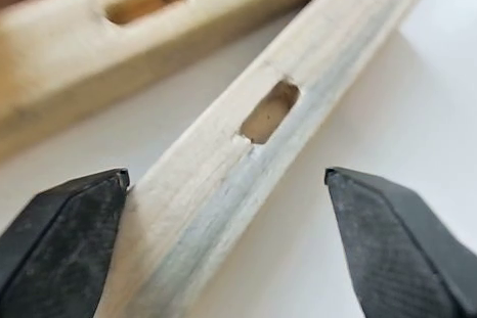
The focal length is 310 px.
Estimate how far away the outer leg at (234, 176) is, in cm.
9.9
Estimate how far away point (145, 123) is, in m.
0.112
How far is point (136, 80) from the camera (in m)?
0.114
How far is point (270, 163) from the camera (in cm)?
10.2
